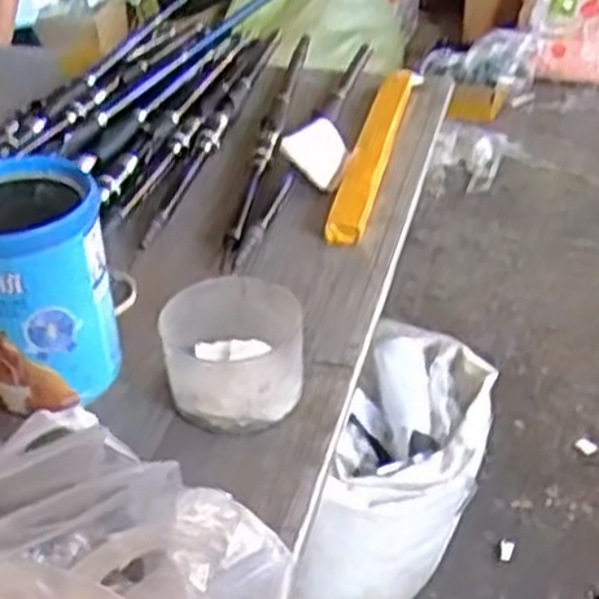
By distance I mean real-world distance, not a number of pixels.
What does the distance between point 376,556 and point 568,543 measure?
483mm

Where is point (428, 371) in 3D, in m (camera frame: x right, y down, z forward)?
(0.187, 0.105, 1.402)

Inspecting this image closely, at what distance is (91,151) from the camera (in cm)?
108.9

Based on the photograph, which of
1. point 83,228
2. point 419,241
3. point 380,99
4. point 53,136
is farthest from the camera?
point 419,241

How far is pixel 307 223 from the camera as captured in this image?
3.451ft

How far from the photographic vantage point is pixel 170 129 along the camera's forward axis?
1.13m

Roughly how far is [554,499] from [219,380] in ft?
3.76

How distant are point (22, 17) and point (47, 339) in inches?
54.79

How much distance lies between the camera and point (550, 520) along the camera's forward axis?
5.548 feet

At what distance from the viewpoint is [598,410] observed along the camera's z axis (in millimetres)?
1930

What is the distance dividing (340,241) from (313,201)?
10.1 cm

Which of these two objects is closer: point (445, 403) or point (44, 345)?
point (44, 345)

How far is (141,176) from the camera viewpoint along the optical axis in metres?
1.08

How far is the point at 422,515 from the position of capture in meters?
1.31

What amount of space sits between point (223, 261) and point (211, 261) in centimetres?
1.6

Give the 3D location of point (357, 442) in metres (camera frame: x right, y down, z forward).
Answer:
(0.080, 0.199, 1.327)

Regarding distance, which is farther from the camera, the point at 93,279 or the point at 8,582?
the point at 93,279

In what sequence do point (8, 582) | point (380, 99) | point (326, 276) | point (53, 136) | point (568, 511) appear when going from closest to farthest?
point (8, 582) → point (326, 276) → point (53, 136) → point (380, 99) → point (568, 511)

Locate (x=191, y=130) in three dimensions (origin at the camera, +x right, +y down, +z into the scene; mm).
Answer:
(-131, -204, 1161)

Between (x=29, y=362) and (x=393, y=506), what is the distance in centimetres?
67.9

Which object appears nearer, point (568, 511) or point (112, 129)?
point (112, 129)

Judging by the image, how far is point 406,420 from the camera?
4.497ft

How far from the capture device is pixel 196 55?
4.026 feet
